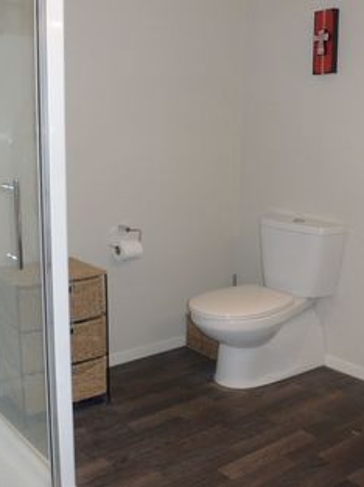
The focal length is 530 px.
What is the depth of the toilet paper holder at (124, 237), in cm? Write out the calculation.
Opposite edges: (109, 240), (141, 240)
Real size ≈ 15.4 cm
Size in the image = 141 - 109 = 32 px
Depth = focal length × real size / size in the image = 530 × 15.4 / 32 = 255.1 cm
